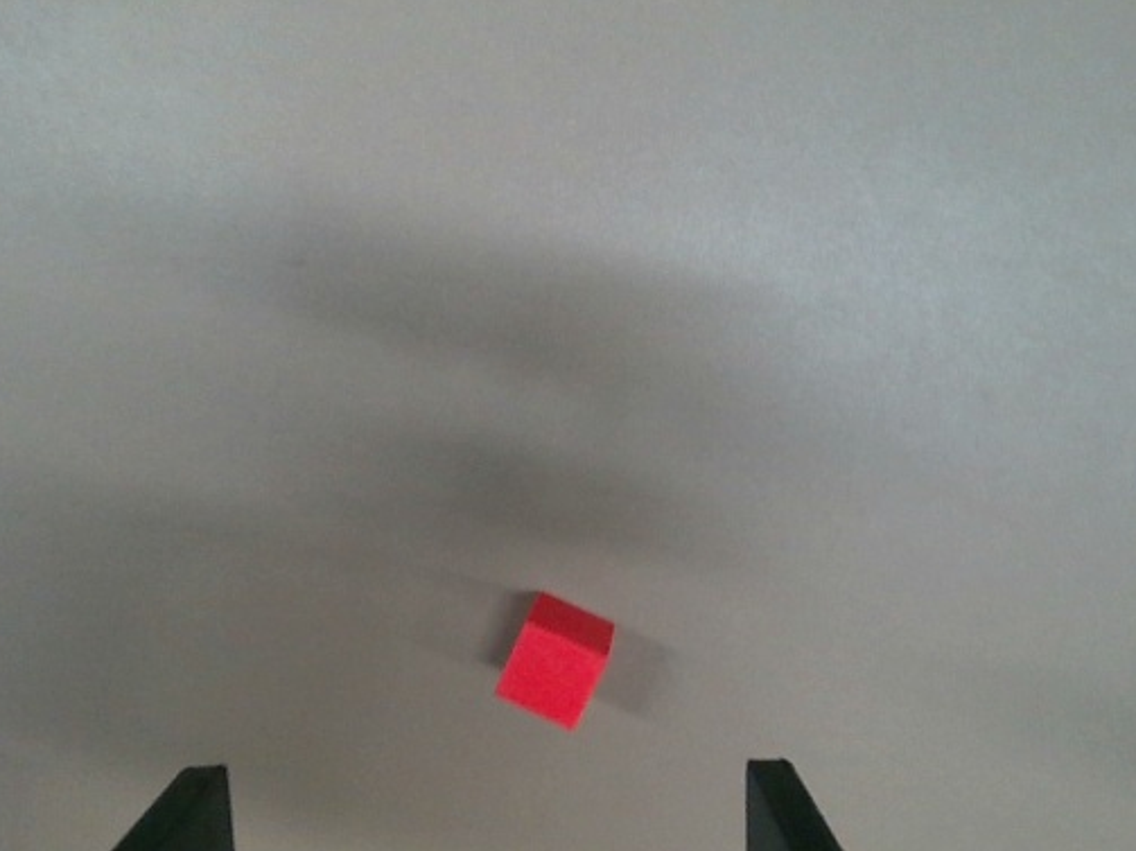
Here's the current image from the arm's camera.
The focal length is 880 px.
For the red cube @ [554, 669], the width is 4 cm.
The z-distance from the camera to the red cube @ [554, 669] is 34 cm.
